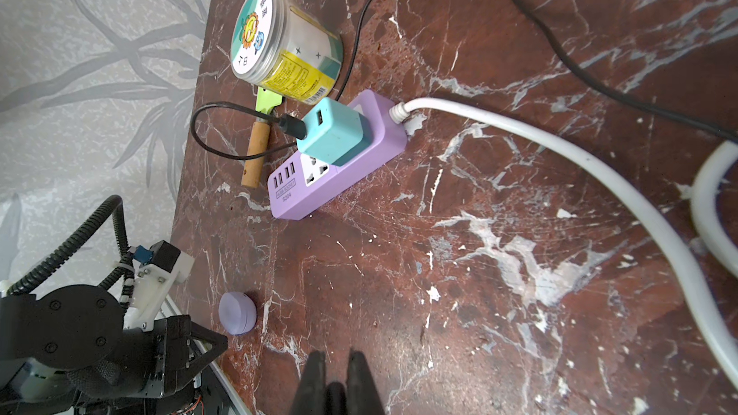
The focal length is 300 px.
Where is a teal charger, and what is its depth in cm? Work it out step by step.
Pixel: (333, 130)
Opposite edges: (303, 119), (365, 148)
Size in pixels = √((365 − 303)² + (148 − 119)²) = 68 px
Actual size ≈ 5.2 cm
Depth = focal length × actual size ÷ size in pixels = 300 × 5.2 ÷ 68 = 22.9 cm
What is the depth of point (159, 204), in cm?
68.5
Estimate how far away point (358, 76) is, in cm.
29.9
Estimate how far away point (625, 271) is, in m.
0.15
